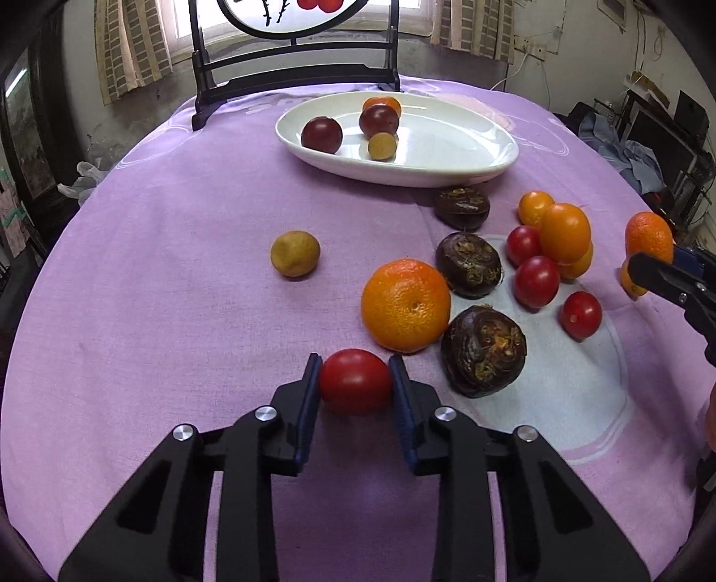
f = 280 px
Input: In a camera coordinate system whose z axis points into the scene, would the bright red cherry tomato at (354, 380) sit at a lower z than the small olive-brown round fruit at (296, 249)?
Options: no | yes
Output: yes
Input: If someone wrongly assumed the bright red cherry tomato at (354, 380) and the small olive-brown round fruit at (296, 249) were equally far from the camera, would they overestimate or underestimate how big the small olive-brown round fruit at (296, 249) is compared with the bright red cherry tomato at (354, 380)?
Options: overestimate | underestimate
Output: underestimate
